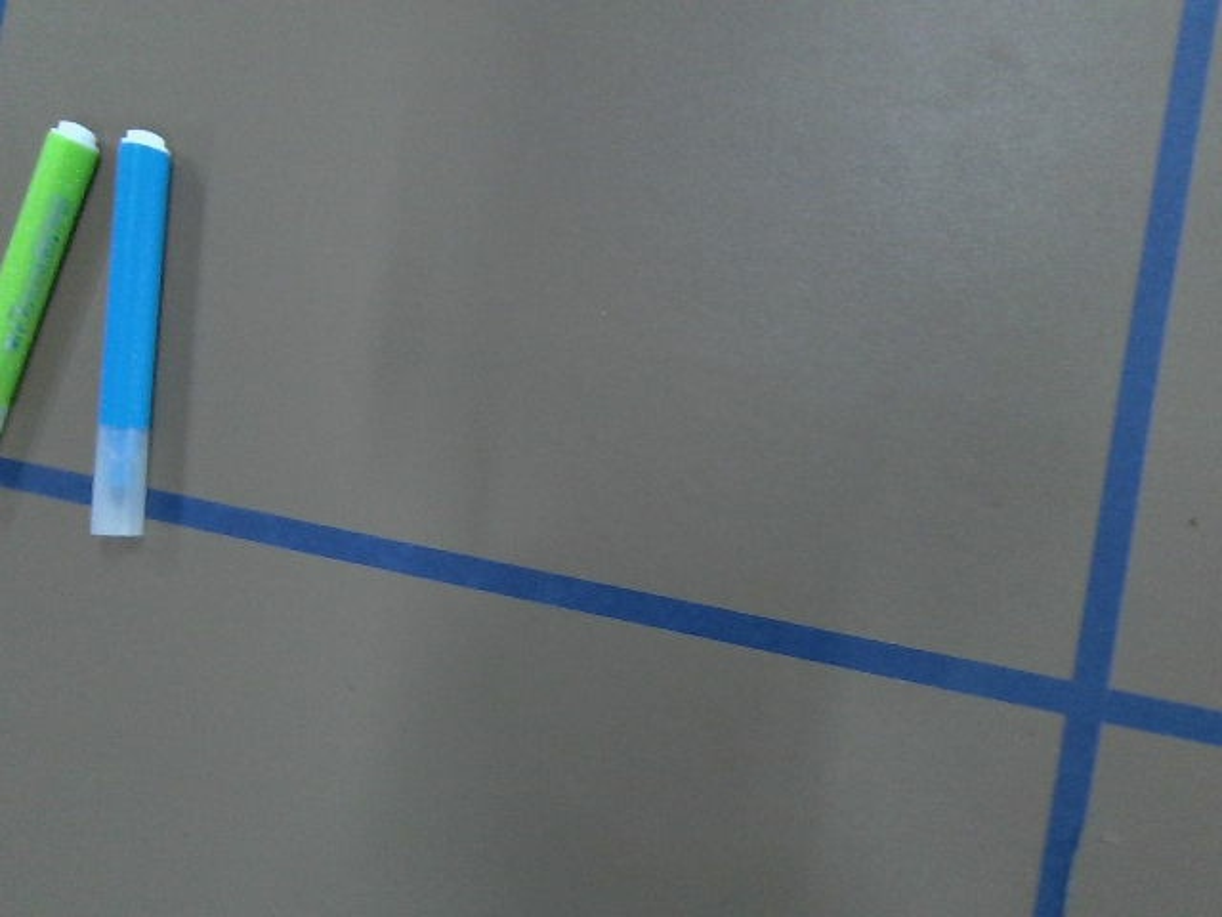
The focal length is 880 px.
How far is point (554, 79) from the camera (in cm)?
28.1
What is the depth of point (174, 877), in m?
0.289
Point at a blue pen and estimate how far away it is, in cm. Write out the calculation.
Position in the image: (142, 186)
Edge pixels: (115, 533), (146, 131)
Span in pixels = sqrt((146 - 115)**2 + (533 - 131)**2) = 403 px
Physical span ~ 13.3 cm
Depth = focal length * physical span / span in pixels = 880 * 13.3 / 403 = 29.0 cm
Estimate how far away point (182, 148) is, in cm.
29.8
